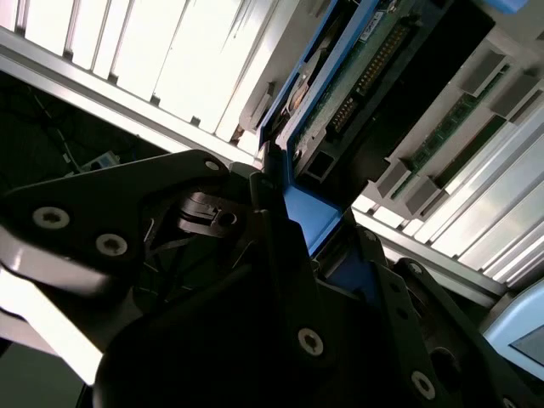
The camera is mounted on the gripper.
How far off is the spot at pixel column 119, row 136 from whoever took this picture (meters)? Round it. Answer in JSON.

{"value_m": 1.20}

Which lies at the greater depth: the spot at pixel column 462, row 273 or the spot at pixel column 513, row 42? Answer in JSON.

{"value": "spot at pixel column 462, row 273"}

What's the depth of the spot at pixel column 490, row 331 in this frame (meters)? Round it. Answer in JSON.

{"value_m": 0.39}

How far do you reckon the spot at pixel column 490, row 331 is from the spot at pixel column 427, row 334 (meters)? Round it. Answer in JSON.

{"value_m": 0.38}

What's the camera's distance to the spot at pixel column 75, row 167 (meters)? Round it. Answer in JSON.

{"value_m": 1.25}

Tell me the distance from the camera to the spot at pixel column 107, row 140. Use meters. Round it. Answer in JSON.

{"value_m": 1.21}

distance camera the spot at pixel column 427, row 334
Use meters. Round it. Answer in JSON.

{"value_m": 0.10}

